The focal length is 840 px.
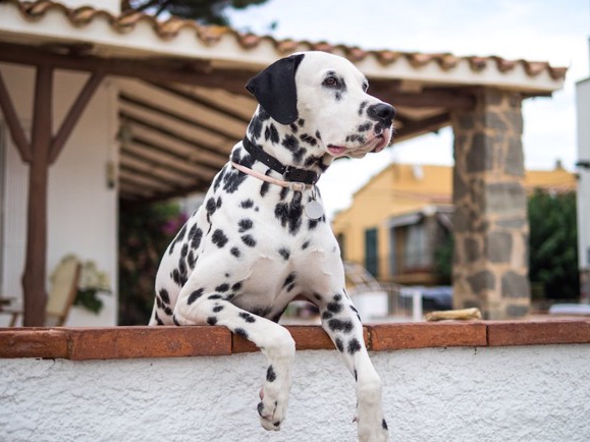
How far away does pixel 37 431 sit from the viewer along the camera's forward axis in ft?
9.06

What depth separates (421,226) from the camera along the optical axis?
38.3 meters

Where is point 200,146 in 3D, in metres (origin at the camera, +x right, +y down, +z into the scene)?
(-1.30, -1.03, 11.51)

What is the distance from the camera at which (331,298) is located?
3152 mm

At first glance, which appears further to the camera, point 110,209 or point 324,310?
point 110,209

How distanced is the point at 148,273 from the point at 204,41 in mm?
6655

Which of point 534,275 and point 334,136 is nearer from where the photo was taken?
point 334,136

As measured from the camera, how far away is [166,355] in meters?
2.92

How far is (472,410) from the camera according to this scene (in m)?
3.53

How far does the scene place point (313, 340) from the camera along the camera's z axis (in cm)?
319

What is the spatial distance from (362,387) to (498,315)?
570 cm

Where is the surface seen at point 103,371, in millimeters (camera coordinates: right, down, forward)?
(-653, 512, 2866)

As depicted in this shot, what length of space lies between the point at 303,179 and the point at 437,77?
4.97m

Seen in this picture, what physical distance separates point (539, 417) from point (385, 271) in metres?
37.4

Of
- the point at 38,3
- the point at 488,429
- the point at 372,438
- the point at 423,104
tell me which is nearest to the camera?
the point at 372,438

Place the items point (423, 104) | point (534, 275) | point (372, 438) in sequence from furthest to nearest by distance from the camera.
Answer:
point (534, 275)
point (423, 104)
point (372, 438)

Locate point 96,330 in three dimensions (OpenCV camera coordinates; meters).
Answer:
(-0.67, 0.37, 2.83)

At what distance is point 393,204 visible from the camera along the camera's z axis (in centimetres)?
4086

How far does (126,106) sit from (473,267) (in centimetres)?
451

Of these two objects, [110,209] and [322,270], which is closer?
[322,270]

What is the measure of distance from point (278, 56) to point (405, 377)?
432 cm

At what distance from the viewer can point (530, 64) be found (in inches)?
317

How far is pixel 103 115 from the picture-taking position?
915 cm
